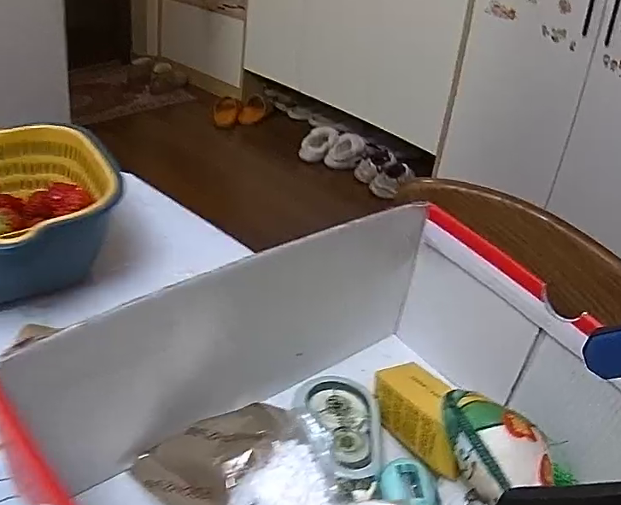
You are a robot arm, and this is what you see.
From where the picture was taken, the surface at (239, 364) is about 35 cm away.
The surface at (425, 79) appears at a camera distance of 209 cm.
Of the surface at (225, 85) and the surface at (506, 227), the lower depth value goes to the surface at (506, 227).
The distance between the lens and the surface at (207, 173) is 229 cm.
